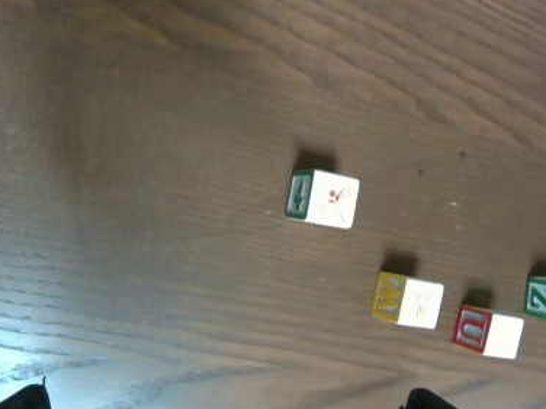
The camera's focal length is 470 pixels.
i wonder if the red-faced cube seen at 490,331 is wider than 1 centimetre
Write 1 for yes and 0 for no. 1
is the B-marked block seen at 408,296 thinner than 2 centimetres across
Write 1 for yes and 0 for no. 0
